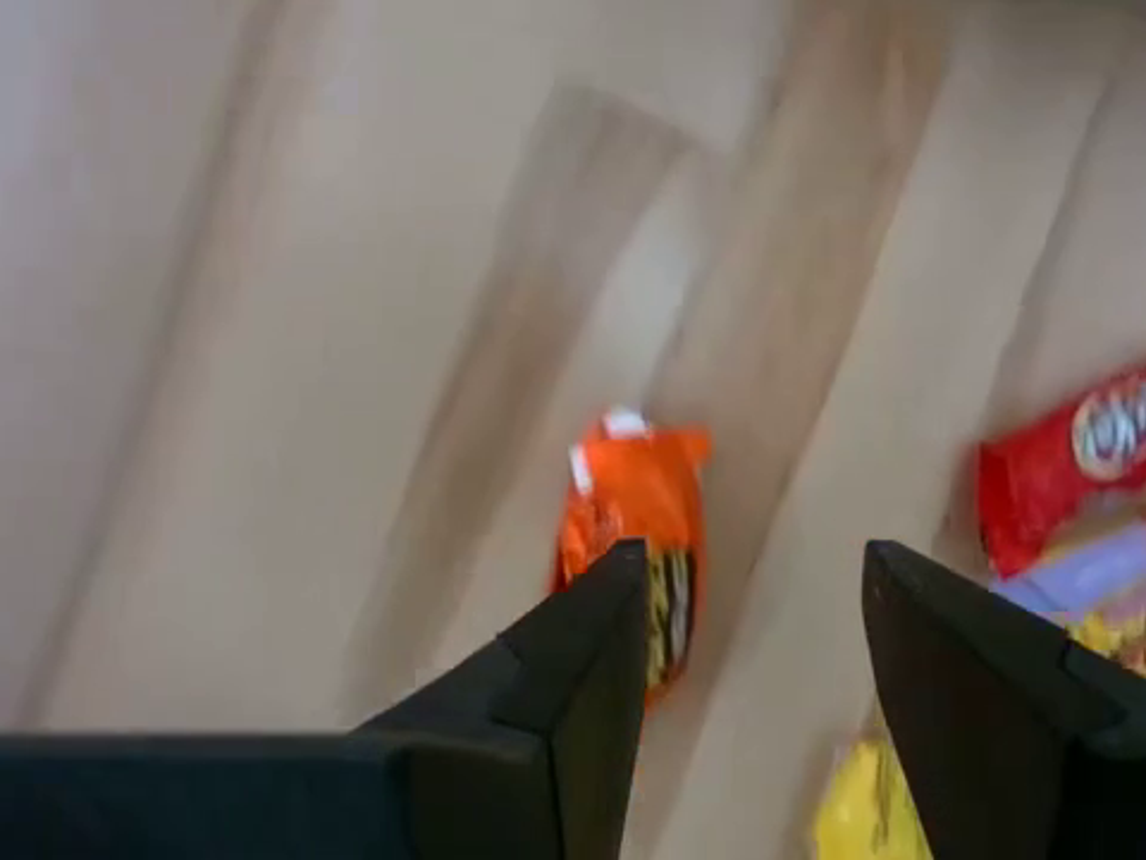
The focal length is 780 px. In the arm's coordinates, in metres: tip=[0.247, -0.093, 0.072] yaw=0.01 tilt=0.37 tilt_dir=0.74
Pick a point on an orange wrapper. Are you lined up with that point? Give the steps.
Orange wrapper: pixel (638, 462)
Spot straight below the gripper: (660, 499)
Gap right in the image ≈ -0.004 m
Gap up in the image ≈ 0.007 m
Image right, in the arm's axes = (cos(yaw), sin(yaw)) = (cos(0.01), sin(0.01)) = (1.000, 0.010)
Image up, in the arm's axes = (-sin(yaw), cos(yaw)) = (-0.010, 1.000)
Move = gap right · image right + gap up · image up = -0.004 · (1.000, 0.010) + 0.007 · (-0.010, 1.000) = (-0.004, 0.007) m
Target = tip + move = (0.247, -0.093) + (-0.004, 0.007) = (0.243, -0.086) m
Distance to move = √((-0.004)² + 0.007²) = 0.008 m
Lined up (within 0.02 m)? 0.008 < 0.02, so yes
